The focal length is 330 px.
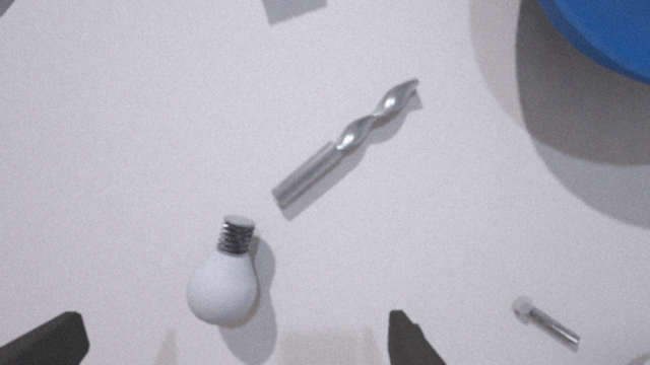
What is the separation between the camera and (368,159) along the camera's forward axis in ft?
0.584

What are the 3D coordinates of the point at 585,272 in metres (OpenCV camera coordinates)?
(0.135, 0.047, 0.171)

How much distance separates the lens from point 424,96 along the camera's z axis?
0.174m

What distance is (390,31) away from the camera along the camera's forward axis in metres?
0.173

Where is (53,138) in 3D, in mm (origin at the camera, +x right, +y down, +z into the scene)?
(-160, -26, 195)

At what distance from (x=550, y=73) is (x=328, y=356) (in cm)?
19.1

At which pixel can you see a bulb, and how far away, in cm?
[224, 276], 15.8 cm

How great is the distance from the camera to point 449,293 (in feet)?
0.584

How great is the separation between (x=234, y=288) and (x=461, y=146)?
135 millimetres

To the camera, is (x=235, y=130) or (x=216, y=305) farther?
(x=235, y=130)

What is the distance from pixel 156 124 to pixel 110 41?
0.054 meters

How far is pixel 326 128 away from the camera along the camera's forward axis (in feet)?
0.588

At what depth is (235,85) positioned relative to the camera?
0.599 feet

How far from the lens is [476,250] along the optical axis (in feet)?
0.576

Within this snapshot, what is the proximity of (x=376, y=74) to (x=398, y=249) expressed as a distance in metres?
0.095

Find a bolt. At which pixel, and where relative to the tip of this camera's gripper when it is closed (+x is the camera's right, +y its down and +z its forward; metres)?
(528, 307), offset (0.133, 0.013, 0.053)

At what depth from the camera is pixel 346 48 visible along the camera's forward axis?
17.6 cm
